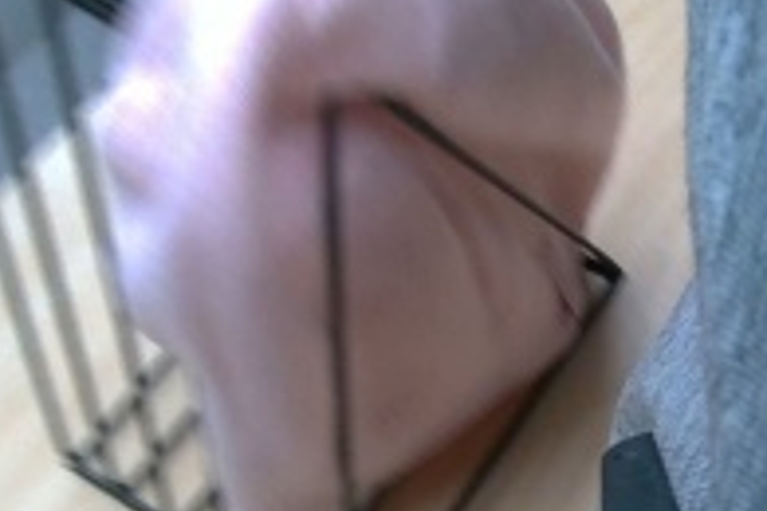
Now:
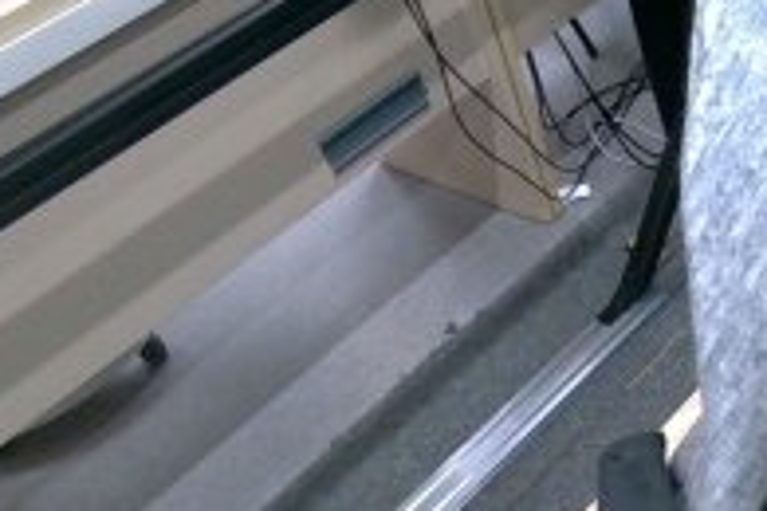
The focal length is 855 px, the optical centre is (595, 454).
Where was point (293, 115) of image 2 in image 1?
out of view
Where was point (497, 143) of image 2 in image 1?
out of view
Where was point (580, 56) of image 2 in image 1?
out of view
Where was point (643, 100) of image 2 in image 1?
out of view
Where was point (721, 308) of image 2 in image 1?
moved
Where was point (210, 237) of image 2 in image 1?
out of view
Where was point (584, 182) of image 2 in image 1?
out of view
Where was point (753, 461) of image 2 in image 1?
moved
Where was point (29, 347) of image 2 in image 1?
out of view
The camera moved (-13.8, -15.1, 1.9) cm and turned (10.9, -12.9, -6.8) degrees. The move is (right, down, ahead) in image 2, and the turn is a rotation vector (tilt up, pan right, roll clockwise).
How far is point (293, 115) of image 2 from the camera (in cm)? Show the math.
In image 1: out of view, so can't triangulate
Estimated depth ~ 123.5 cm
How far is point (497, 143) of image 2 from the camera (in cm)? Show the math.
In image 1: out of view, so can't triangulate
Estimated depth ~ 160.2 cm
